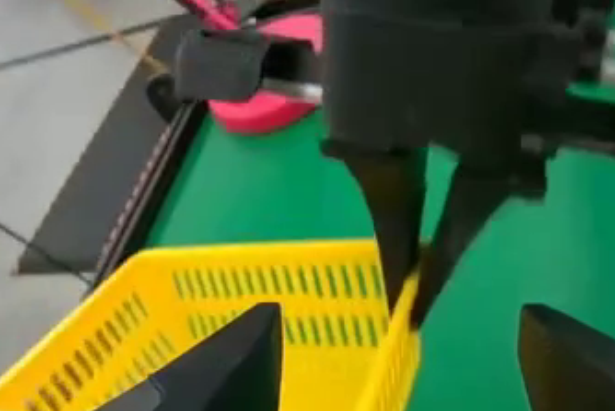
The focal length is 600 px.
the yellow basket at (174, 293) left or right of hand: left
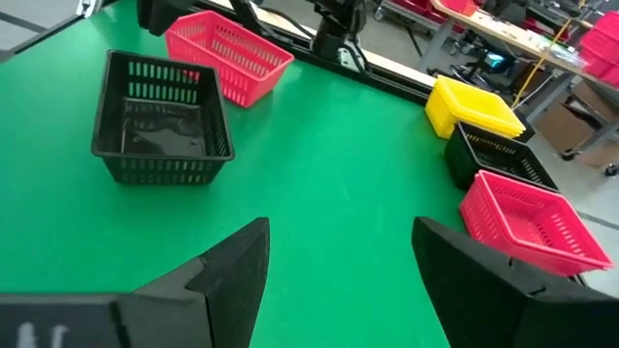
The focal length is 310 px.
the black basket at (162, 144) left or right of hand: left
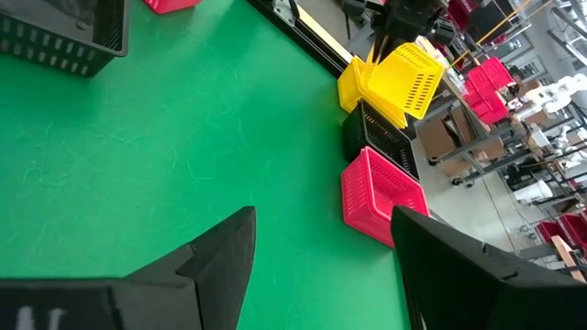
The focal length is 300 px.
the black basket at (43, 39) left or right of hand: left
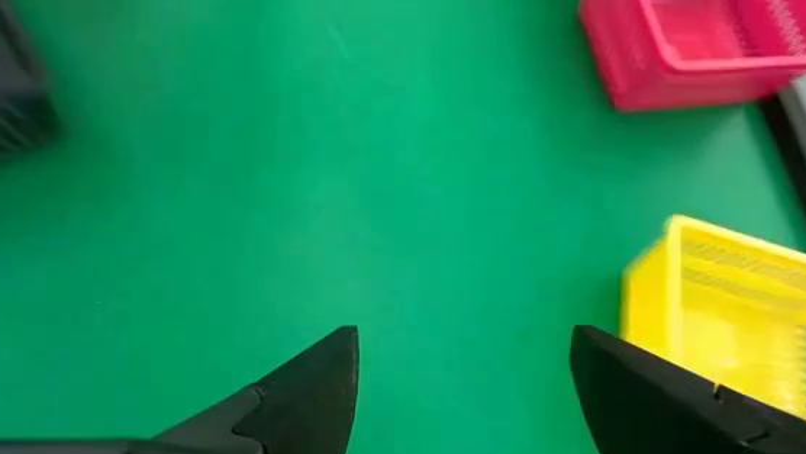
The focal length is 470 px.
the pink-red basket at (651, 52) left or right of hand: right
